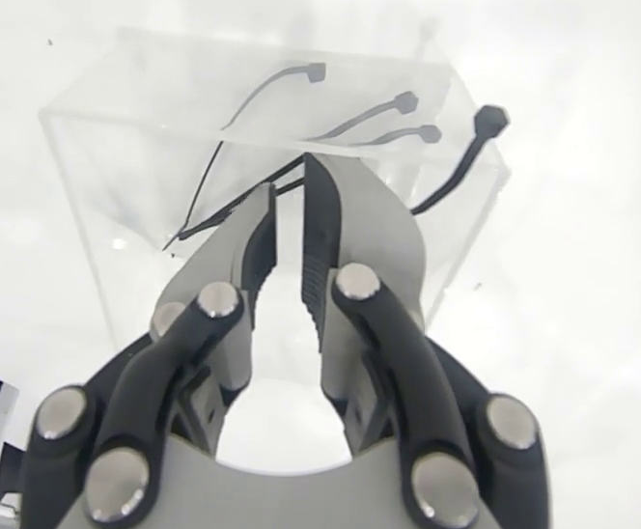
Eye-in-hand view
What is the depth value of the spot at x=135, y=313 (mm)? 206 mm
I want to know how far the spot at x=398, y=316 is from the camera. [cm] 8.5 cm
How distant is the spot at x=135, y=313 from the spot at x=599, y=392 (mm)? 211 mm
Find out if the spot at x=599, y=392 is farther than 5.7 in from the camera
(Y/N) Y
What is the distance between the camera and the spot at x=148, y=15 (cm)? 9.9 cm
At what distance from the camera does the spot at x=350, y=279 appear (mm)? 87 mm
